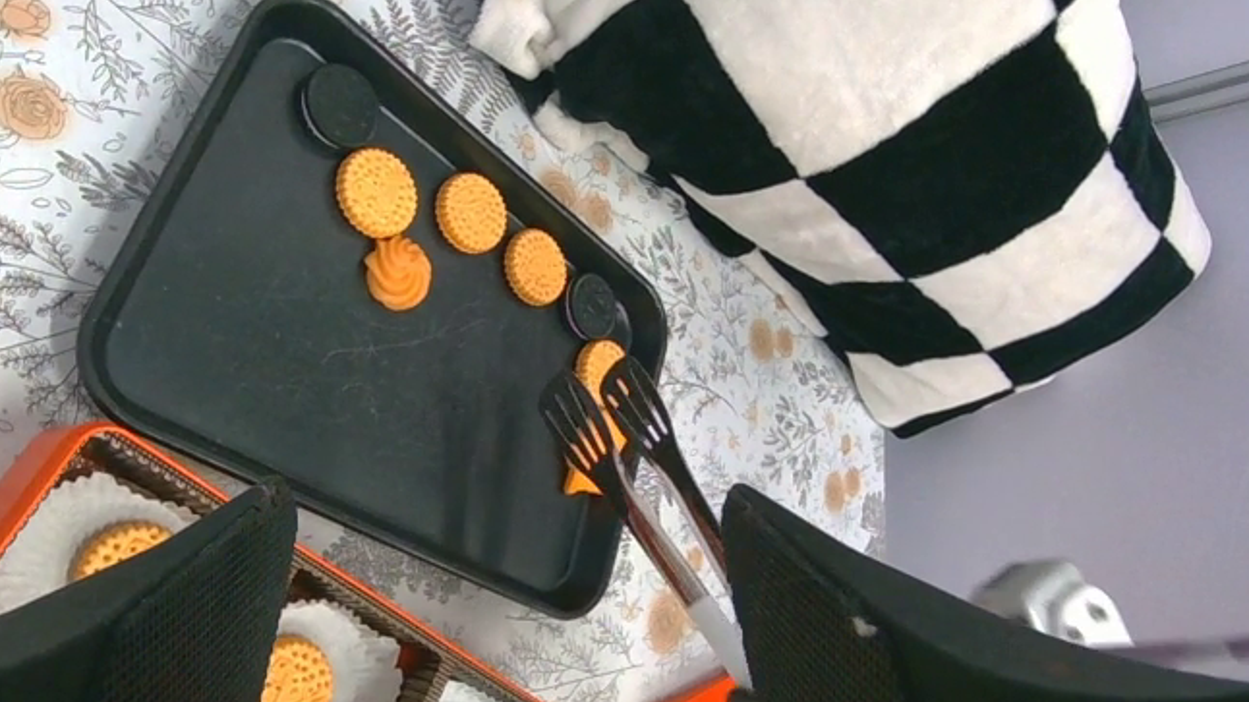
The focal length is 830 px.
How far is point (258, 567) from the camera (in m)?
0.126
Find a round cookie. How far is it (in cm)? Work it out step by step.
Pixel: (468, 209)
Edge pixels: (470, 173), (470, 252)
Apparent span = 252 - 173 = 79 px
Physical span: about 4.8 cm
Distance = focal length * physical span / apparent span = 830 * 4.8 / 79 = 50.4 cm
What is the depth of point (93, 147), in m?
0.363
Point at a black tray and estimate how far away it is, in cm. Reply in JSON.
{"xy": [248, 358], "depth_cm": 40.5}
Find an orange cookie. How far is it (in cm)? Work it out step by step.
Pixel: (372, 176)
Edge pixels: (355, 152), (397, 235)
Apparent span = sqrt((397 - 355)^2 + (235 - 152)^2) = 93 px
Physical span: about 4.9 cm
Distance = focal length * physical span / apparent span = 830 * 4.9 / 93 = 43.7 cm
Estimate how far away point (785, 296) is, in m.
0.750
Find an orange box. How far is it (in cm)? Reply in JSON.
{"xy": [128, 451], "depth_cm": 32.5}
